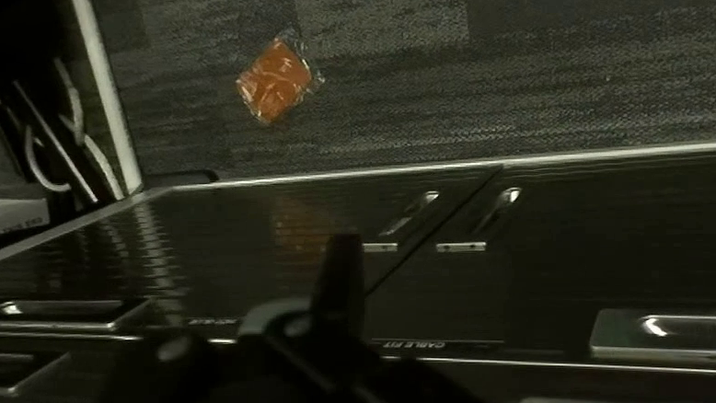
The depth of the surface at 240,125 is 1.374 m.
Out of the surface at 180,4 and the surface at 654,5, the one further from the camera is the surface at 180,4.
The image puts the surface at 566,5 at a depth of 1.039 m.
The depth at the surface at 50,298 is 0.699 m.
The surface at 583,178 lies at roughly 0.784 m from the camera.
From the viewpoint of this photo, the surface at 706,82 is 0.990 m away.
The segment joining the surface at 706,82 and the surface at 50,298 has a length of 0.925 m.
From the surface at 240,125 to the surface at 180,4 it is 0.251 m.
